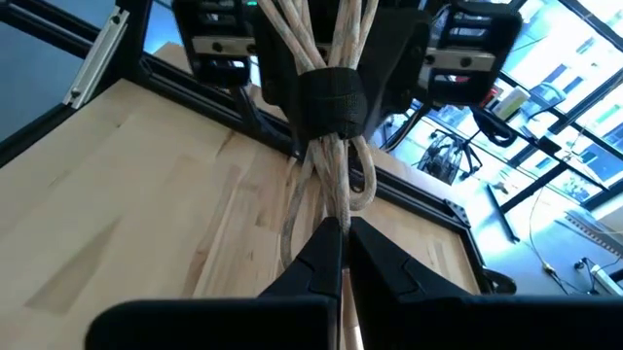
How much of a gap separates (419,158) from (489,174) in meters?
1.41

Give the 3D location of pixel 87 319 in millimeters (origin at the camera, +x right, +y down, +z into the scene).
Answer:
(-205, 129, 276)

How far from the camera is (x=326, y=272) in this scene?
67mm

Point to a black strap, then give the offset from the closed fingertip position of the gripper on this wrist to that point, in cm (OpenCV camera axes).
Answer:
(326, 97), offset (-0.8, -4.3, -1.0)

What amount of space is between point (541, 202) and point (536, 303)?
4709mm

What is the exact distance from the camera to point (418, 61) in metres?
0.16

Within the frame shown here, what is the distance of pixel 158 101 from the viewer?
51.1cm

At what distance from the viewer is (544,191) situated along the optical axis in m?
4.14

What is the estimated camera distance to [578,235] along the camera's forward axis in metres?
3.67

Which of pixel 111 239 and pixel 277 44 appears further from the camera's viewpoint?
pixel 111 239

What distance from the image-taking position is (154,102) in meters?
0.51

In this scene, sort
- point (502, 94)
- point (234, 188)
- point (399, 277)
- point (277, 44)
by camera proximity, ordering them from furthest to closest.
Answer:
point (502, 94) > point (234, 188) > point (277, 44) > point (399, 277)

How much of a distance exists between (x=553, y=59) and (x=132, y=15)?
417.3 cm

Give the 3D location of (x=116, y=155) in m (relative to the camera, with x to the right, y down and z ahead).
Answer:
(-0.261, -0.026, 0.404)

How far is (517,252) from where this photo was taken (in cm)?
271.9

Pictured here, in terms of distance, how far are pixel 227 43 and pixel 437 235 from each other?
59.8 centimetres

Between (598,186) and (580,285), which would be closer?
(598,186)

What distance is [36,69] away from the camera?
0.43 m
